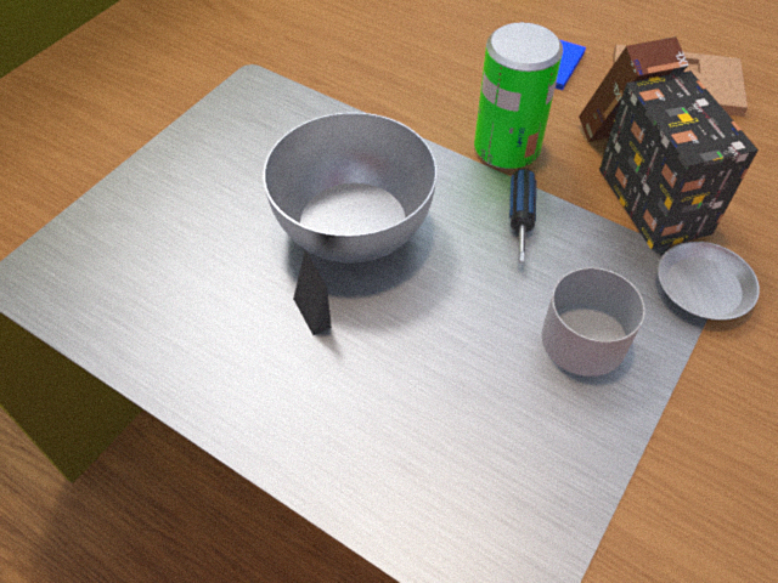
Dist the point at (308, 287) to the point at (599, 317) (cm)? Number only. 24
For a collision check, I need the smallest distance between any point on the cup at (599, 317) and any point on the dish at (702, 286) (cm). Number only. 5
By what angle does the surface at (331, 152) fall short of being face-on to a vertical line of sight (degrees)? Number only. 67
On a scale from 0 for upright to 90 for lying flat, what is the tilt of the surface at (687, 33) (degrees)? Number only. 90
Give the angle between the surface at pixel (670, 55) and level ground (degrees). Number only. 20
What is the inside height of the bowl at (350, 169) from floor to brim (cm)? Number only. 6
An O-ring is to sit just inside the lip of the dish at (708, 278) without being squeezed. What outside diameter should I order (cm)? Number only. 8
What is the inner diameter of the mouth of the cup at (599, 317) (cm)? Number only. 7
